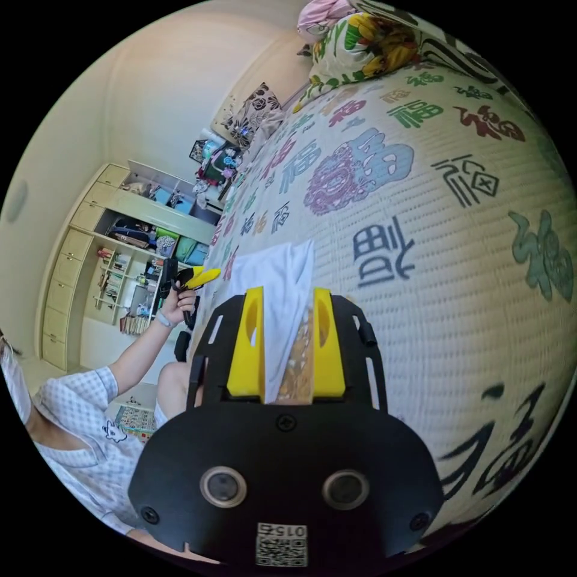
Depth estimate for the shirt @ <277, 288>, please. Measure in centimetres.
approx. 26.1cm
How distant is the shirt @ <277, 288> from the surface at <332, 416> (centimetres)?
approx. 22.3cm
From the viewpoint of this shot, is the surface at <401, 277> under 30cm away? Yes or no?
yes
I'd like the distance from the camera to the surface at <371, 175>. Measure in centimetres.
approx. 17.2cm
